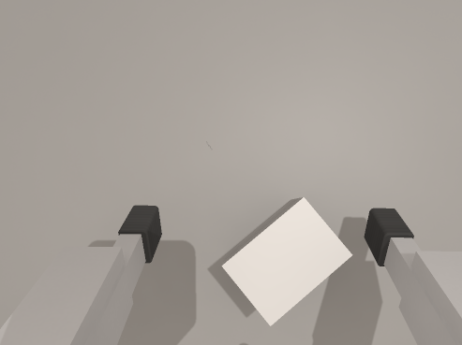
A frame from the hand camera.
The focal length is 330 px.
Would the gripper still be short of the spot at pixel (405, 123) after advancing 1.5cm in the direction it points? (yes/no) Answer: Yes.
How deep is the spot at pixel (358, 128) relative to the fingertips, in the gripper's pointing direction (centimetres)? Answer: 3.5cm.
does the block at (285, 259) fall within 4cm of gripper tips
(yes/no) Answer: Yes.
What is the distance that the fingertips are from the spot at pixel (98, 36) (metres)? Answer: 0.111m.
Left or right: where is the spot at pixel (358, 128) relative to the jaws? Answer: Right.
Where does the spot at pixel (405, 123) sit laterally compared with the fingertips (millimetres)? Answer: Right by 64mm.
